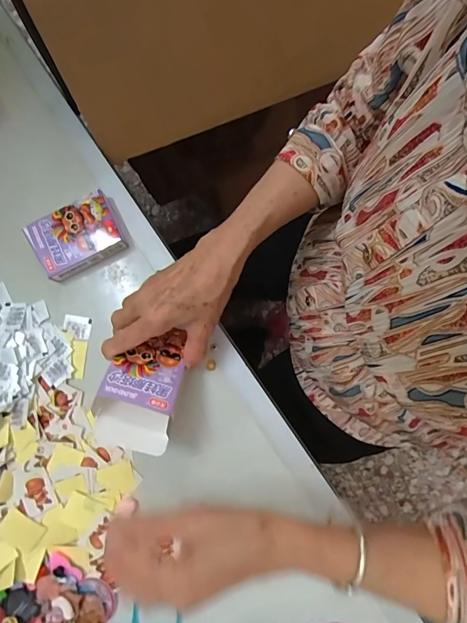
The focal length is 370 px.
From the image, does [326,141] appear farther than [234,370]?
No

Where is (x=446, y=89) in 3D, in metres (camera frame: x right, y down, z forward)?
(0.125, -0.130, 0.215)

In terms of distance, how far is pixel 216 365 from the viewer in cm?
38.9

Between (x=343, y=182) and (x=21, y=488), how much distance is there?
1.445 ft

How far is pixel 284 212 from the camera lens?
0.34m

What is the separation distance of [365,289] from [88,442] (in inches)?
12.37

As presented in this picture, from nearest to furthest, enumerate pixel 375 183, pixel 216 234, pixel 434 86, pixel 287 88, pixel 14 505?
pixel 434 86 < pixel 375 183 < pixel 216 234 < pixel 14 505 < pixel 287 88

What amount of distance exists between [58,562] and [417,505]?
2.903 feet

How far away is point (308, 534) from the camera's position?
0.836 ft

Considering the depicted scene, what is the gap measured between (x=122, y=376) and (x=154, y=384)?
0.03 m

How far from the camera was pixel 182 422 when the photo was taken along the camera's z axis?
0.38 metres

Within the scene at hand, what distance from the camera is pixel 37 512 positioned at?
0.36 meters

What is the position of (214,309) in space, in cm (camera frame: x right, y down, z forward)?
(-1.6, -0.2, 31.4)

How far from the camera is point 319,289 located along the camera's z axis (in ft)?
1.32

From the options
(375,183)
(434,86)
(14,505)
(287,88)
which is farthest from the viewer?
(287,88)

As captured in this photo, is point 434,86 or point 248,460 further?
point 248,460

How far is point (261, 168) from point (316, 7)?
0.30 meters

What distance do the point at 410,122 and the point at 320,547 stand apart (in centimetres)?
29.0

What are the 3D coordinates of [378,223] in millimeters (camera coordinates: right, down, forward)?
(113, -68, 284)

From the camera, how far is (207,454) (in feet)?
1.23

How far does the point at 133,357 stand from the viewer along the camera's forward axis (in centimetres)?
34.3

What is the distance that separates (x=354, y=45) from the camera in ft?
2.02

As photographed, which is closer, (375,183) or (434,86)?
(434,86)
